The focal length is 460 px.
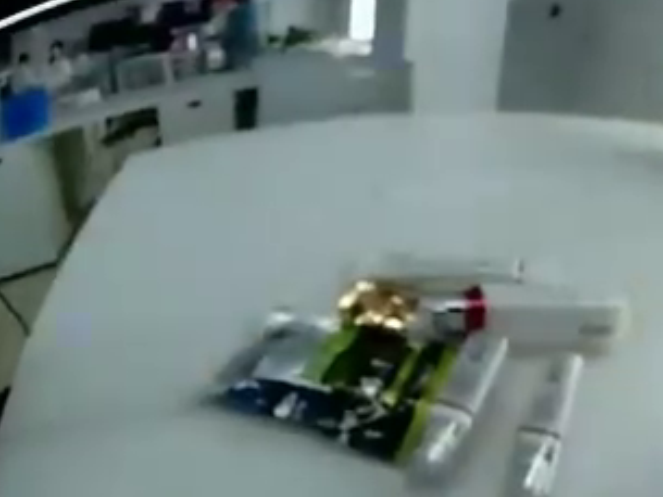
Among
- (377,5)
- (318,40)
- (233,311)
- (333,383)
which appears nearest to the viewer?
(333,383)

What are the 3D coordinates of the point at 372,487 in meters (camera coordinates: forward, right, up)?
(0.231, 0.018, -0.131)

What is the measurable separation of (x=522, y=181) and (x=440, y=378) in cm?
47.3

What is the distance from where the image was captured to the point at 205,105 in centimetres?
217.6

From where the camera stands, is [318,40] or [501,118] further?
[318,40]

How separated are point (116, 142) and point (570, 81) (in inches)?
134.95

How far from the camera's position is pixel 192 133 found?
2.207 meters

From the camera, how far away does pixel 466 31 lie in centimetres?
260.8

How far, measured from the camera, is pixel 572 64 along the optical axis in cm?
264.1

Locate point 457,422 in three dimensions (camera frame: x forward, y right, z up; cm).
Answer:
(23.4, 6.8, -9.6)

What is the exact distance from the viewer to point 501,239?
48.7 centimetres

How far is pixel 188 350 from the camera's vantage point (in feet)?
1.186

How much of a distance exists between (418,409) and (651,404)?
0.167 metres

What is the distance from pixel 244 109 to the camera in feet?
7.256

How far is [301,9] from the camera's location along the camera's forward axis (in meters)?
4.911

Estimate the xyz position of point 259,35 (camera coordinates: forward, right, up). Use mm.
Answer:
(3843, -737, 1920)

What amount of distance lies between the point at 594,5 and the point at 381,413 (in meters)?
3.111

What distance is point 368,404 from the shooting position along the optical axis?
285mm

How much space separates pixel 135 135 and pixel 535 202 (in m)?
3.499

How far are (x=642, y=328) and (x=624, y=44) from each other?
276.4cm

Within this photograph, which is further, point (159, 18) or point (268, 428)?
point (159, 18)

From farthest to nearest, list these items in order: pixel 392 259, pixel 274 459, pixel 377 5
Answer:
pixel 377 5 → pixel 392 259 → pixel 274 459

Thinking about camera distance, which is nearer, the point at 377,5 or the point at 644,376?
the point at 644,376
